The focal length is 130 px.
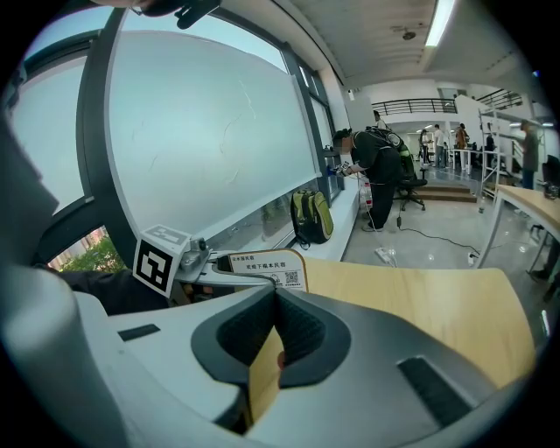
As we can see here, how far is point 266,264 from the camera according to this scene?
18.7cm

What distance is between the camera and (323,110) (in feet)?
5.09

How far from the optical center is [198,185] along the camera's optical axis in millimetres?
519

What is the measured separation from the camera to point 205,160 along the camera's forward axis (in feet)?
1.74

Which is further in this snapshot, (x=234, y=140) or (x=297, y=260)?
(x=234, y=140)

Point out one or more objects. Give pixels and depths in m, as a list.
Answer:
- card stand [267, 269]: 0.186 m

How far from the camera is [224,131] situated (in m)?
0.58

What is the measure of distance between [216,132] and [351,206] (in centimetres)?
149.5

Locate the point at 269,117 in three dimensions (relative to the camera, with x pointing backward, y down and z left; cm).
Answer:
(-81.8, -78.4, 4.6)

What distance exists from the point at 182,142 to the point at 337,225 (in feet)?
3.99

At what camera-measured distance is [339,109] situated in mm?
1545

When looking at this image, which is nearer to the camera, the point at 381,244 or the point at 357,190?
the point at 381,244

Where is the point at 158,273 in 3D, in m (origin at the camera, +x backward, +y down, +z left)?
(-0.122, 0.060, 0.142)

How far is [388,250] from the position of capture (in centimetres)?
105.6

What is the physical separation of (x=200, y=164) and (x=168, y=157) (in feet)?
0.47

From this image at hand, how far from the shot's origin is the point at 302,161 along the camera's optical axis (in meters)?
1.17

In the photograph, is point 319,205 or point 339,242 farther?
point 339,242

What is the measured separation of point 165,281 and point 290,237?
92.6 cm
